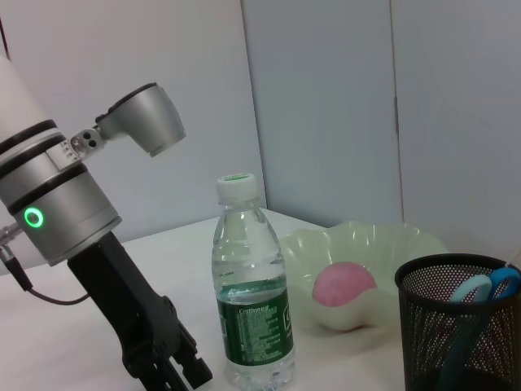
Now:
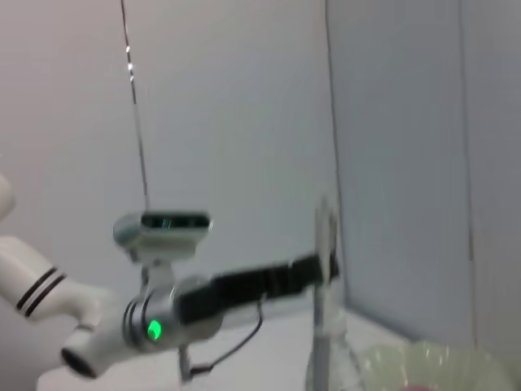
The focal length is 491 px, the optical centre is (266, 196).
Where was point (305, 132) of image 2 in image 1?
[210, 7]
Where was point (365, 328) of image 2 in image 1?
[288, 223]
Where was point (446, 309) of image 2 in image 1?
[371, 190]
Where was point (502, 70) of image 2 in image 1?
out of view
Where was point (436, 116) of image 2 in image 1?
out of view
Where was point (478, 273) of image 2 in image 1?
[405, 143]
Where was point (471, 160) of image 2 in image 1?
[398, 10]
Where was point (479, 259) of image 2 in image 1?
[407, 127]
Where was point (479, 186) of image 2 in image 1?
[407, 41]
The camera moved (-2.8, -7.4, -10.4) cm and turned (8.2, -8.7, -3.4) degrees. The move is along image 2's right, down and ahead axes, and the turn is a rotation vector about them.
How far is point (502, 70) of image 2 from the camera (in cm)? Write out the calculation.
Match in image 1: out of view, so can't triangulate
Estimated depth ≈ 62.6 cm
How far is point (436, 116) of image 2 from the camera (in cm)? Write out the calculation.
Match in image 1: out of view, so can't triangulate
Estimated depth ≈ 75.0 cm
